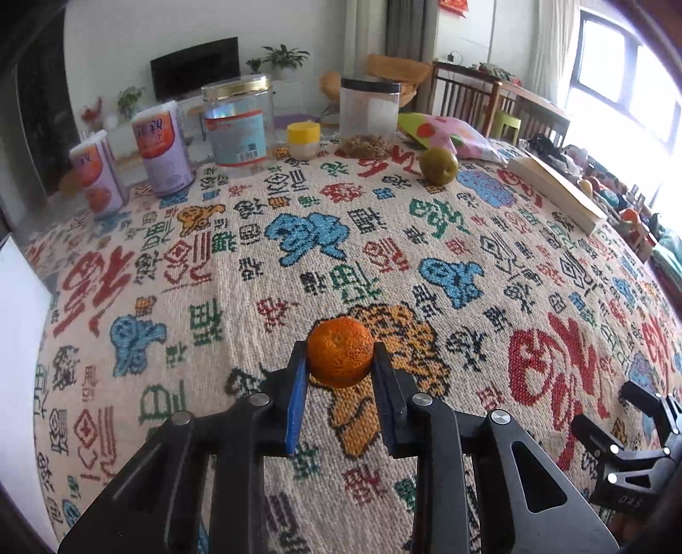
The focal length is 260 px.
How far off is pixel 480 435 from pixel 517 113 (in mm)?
3523

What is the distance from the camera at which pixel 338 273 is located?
0.200 meters

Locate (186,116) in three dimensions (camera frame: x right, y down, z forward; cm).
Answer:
(-139.2, -152.4, 176.8)

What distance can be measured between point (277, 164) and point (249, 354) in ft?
0.875

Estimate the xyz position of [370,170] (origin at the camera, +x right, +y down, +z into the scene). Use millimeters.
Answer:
(42, -146, 320)

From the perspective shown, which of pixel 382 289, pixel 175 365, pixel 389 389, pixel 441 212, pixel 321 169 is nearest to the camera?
pixel 389 389

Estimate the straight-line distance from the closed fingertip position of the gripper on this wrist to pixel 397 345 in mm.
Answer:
50

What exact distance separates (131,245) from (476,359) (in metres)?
0.336

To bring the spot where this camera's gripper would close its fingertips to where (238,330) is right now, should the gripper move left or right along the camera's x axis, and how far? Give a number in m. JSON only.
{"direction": "left", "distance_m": 0.065}

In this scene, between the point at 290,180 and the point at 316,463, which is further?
the point at 290,180

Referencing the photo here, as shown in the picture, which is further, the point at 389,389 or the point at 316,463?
the point at 316,463

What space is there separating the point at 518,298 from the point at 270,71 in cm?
274.3

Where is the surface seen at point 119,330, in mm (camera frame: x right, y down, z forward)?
(-175, 39, 154)

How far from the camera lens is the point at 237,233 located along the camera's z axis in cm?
22.8

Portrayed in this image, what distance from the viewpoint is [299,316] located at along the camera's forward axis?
0.571ft

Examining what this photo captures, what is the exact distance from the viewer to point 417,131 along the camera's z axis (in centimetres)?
34.7

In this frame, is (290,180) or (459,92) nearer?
(290,180)

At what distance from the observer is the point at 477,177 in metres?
0.332

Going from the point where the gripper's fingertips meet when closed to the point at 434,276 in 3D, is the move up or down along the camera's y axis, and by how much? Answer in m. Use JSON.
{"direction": "up", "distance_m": 0.039}

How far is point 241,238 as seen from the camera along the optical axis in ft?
0.728

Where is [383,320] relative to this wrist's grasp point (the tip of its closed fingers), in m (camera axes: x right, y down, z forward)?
(0.031, -0.009, 0.044)

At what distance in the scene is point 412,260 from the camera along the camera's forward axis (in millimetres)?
210

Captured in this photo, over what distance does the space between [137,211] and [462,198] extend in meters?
0.410

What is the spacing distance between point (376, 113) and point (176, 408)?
1.255 feet

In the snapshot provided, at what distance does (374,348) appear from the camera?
0.358 ft

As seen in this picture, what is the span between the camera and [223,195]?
27.3cm

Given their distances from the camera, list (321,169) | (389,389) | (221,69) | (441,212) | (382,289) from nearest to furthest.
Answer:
(389,389) → (382,289) → (441,212) → (321,169) → (221,69)
